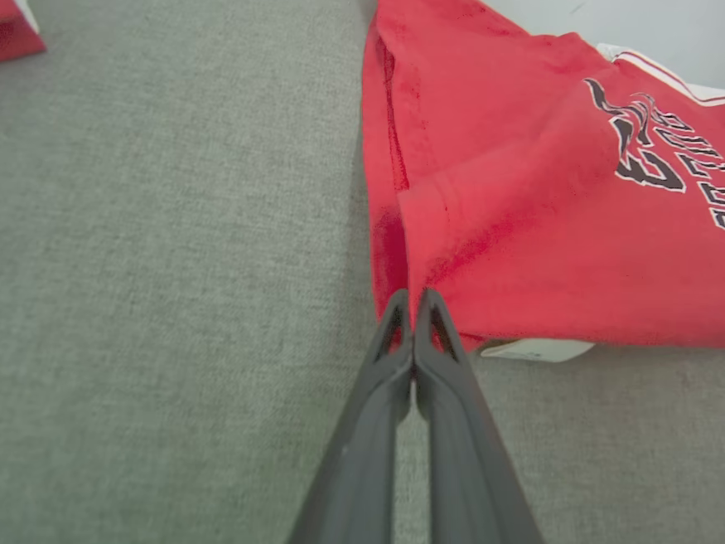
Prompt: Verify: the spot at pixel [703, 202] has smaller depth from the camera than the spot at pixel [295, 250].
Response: nope

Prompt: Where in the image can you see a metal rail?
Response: I can't answer that: there isn't a metal rail in the photo.

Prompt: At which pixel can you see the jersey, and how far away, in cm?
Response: [539, 223], 16.4 cm

